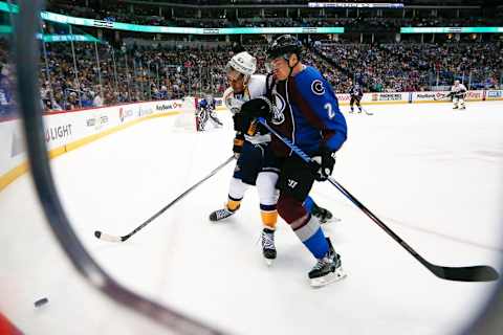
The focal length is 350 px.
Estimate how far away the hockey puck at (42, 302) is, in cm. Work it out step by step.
Edge pixels: (34, 305), (48, 298)
Physical size ≈ 6.9 cm
Size in the image = √((48 - 34)² + (305 - 298)²) = 16 px
Distance = focal length · physical size / size in the image = 350 · 6.9 / 16 = 150.9 cm
